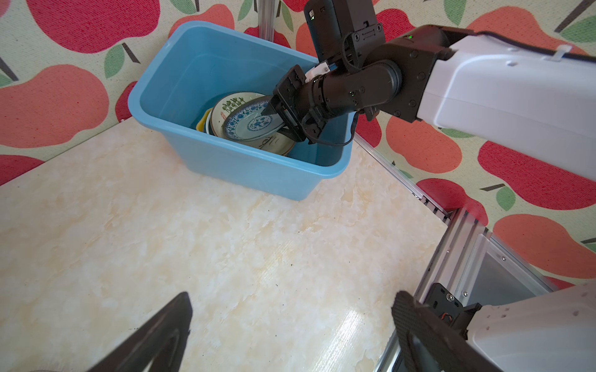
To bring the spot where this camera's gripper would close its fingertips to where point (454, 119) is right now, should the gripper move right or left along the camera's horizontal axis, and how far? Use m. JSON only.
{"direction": "right", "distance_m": 0.134}

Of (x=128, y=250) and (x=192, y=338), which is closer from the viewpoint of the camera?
(x=192, y=338)

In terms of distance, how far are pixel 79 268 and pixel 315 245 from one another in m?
0.42

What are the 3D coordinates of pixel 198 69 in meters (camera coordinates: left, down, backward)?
(0.192, -0.215, -0.422)

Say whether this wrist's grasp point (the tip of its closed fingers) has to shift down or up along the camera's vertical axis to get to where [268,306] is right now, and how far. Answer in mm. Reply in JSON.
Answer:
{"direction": "down", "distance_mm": 163}

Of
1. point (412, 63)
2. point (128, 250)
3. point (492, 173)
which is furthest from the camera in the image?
point (492, 173)

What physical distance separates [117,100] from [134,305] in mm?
402

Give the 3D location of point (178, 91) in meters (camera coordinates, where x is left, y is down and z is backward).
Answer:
(0.216, -0.159, -0.390)

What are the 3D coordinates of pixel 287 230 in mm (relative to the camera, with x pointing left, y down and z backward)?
(14, 97, -445)

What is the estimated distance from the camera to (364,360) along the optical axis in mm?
379

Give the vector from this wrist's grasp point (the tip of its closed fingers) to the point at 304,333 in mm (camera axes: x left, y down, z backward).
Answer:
(-21, 206, -284)

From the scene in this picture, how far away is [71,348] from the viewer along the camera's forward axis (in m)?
0.32

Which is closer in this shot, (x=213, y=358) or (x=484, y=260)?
(x=213, y=358)

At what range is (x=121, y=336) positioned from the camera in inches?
13.12

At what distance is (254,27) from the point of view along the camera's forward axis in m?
0.61

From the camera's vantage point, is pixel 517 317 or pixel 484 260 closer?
pixel 517 317

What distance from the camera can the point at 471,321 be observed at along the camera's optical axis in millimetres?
298

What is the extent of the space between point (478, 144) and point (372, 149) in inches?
9.56

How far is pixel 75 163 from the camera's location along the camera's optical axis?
42.4cm

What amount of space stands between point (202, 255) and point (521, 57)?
467 mm

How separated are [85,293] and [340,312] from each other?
44.6cm

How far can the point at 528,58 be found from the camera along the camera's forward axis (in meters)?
0.14

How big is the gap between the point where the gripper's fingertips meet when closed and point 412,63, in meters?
0.19

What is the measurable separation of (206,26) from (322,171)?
1.073ft

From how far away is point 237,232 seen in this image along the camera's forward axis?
0.42m

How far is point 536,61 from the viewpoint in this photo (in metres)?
0.14

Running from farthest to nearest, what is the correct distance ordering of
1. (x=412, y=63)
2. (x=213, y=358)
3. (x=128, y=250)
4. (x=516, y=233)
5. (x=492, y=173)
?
(x=516, y=233), (x=492, y=173), (x=128, y=250), (x=213, y=358), (x=412, y=63)
